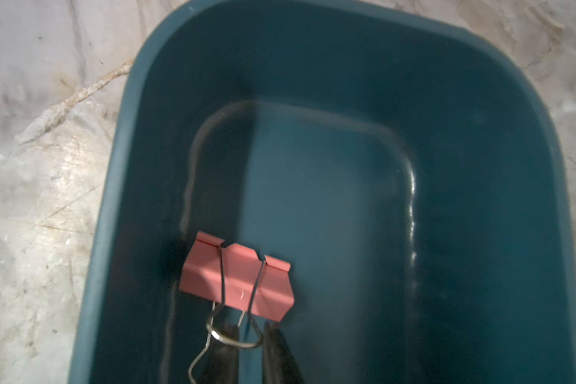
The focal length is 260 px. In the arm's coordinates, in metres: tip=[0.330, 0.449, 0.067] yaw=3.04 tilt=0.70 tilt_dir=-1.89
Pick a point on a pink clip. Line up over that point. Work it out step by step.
Pink clip: pixel (199, 280)
Spot straight below the gripper: (242, 316)
Gap right in the picture ≈ -0.021 m
Gap up in the picture ≈ 0.016 m
Picture right, in the arm's axes = (cos(yaw), sin(yaw)) = (cos(3.04), sin(3.04)) = (-0.995, 0.101)
Picture up, in the arm's axes = (-sin(yaw), cos(yaw)) = (-0.101, -0.995)
Move = gap right × picture right + gap up × picture up = -0.021 × (-0.995, 0.101) + 0.016 × (-0.101, -0.995) = (0.019, -0.018) m
New position = tip + move = (0.330, 0.449) + (0.019, -0.018) = (0.349, 0.431) m
Length of the move = √(0.019² + (-0.018)²) = 0.026 m
Lined up already (within 0.02 m)? 0.026 ≥ 0.02, so no
